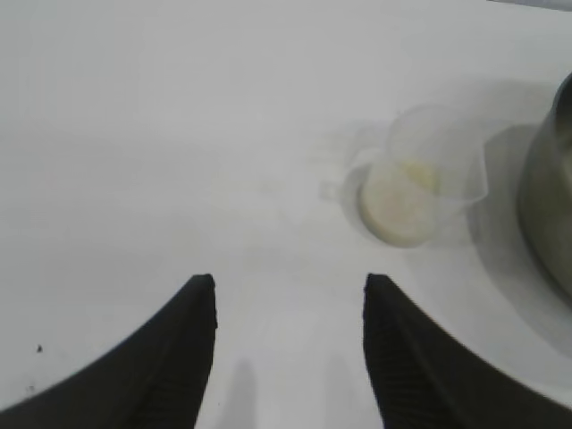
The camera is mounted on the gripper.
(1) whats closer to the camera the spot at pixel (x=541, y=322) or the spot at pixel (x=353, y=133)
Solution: the spot at pixel (x=541, y=322)
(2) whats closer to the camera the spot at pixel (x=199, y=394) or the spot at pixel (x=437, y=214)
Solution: the spot at pixel (x=199, y=394)
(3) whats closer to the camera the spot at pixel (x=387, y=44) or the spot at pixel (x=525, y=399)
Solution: the spot at pixel (x=525, y=399)
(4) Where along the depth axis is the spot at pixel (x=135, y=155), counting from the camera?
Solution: 32.1 cm
